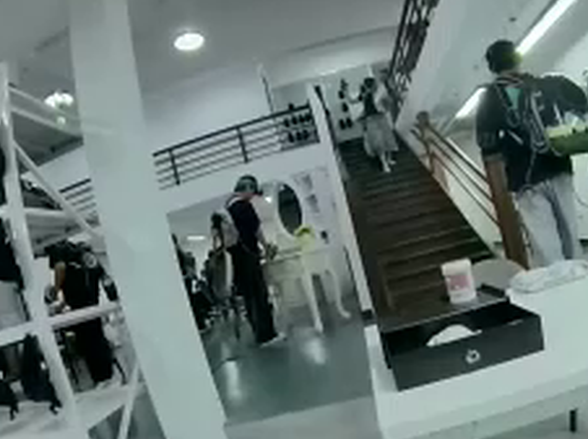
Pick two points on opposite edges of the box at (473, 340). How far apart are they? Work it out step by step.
True span ≈ 24.5 cm
Edges: (385, 363), (539, 323)
Span in pixels = √((539 − 385)² + (363 − 323)²) = 159 px
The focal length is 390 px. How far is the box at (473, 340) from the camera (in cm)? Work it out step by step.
Distance from the camera = focal length × true span / span in pixels = 390 × 24.5 / 159 = 60.1 cm
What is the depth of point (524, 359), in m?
0.557
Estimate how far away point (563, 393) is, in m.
0.468
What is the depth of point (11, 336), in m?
1.189
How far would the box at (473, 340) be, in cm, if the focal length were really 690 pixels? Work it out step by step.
Distance from the camera = focal length × true span / span in pixels = 690 × 24.5 / 159 = 106.3 cm
